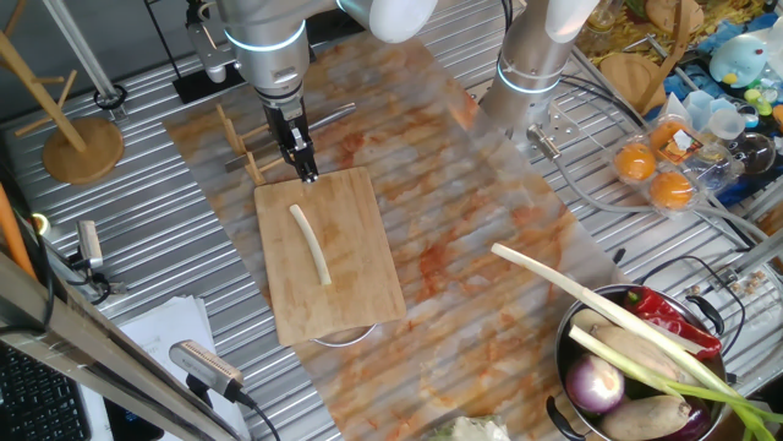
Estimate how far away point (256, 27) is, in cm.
65.2
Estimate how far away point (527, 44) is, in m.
0.999
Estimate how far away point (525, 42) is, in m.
0.999
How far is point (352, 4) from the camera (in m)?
0.639
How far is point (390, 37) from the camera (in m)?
0.649
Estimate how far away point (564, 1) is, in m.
0.881
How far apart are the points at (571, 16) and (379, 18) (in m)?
0.441
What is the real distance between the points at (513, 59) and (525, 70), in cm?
3.1
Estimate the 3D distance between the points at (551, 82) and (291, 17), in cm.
59.0
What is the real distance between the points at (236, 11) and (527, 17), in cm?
53.9
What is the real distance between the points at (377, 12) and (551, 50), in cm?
48.3
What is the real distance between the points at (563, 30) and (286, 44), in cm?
50.0
